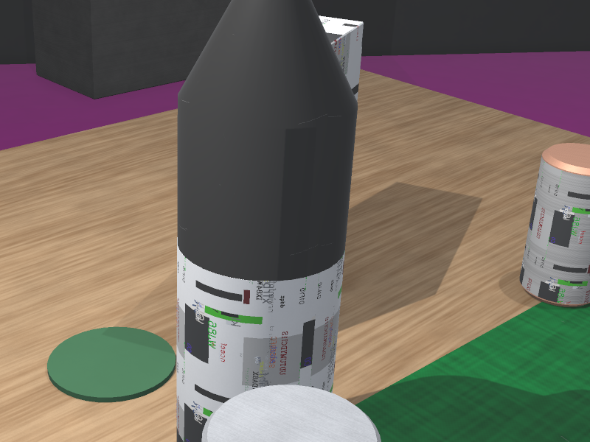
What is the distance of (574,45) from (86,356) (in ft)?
12.976

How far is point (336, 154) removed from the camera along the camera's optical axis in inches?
16.85

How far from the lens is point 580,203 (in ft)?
2.321

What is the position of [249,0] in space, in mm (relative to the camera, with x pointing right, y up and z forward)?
(-20, 100, 412)

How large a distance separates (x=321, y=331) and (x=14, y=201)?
50.5 cm

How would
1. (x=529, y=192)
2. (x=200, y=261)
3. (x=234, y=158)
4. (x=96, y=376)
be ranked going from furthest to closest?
(x=529, y=192) > (x=96, y=376) > (x=200, y=261) > (x=234, y=158)

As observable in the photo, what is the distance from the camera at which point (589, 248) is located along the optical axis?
0.724 m

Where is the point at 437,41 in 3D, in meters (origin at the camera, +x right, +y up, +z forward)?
(0.625, 0.787, 3.999)

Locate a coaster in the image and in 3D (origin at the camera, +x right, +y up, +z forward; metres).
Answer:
[111, 365], at (-0.127, -0.100, 0.633)

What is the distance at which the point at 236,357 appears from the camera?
0.458 m

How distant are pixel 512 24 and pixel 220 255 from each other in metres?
3.877

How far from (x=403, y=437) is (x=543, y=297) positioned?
8.93 inches

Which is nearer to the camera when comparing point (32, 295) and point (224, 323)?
point (224, 323)

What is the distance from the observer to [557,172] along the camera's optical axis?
710mm

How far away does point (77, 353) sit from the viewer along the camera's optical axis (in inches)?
25.30

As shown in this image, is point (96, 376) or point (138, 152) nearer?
point (96, 376)

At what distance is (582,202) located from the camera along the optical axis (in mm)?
707

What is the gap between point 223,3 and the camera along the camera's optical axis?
11.334 ft
